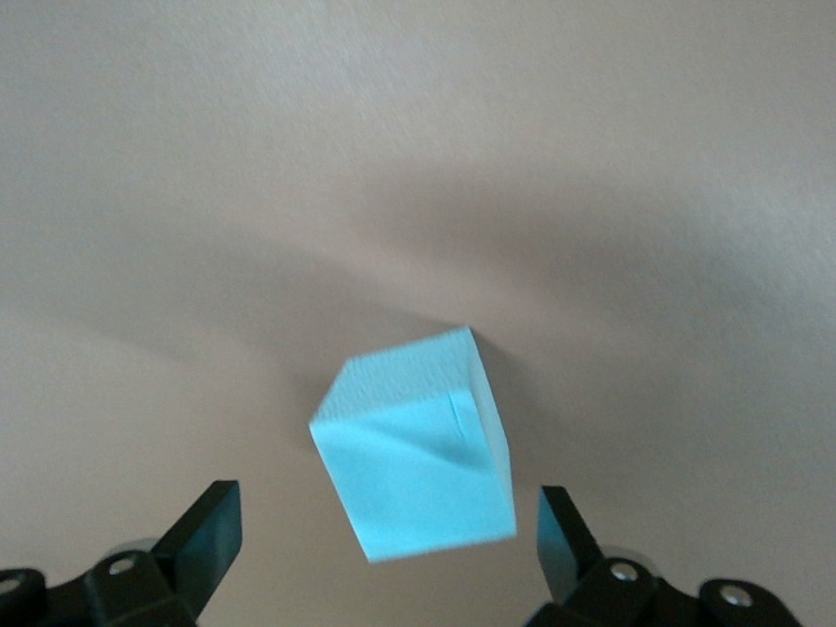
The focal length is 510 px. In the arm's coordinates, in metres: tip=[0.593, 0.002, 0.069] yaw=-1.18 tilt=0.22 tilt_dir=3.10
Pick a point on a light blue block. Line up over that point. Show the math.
Light blue block: at (408, 434)
Spot straight below the gripper: (396, 482)
Offset right in the image ≈ 0.005 m
Offset up in the image ≈ 0.020 m
Image right, in the arm's axes = (cos(yaw), sin(yaw)) = (cos(-1.18), sin(-1.18)) = (0.381, -0.925)
Image up, in the arm's axes = (-sin(yaw), cos(yaw)) = (0.925, 0.381)
Move = offset right × image right + offset up × image up = 0.005 × (0.381, -0.925) + 0.020 × (0.925, 0.381) = (0.020, 0.003) m
New position = tip + move = (0.593, 0.002) + (0.020, 0.003) = (0.613, 0.005) m
Distance to move = √(0.020² + 0.003²) = 0.02022 m
Lined up before moving (within 0.02 m)? 0.02022 ≥ 0.02, so no
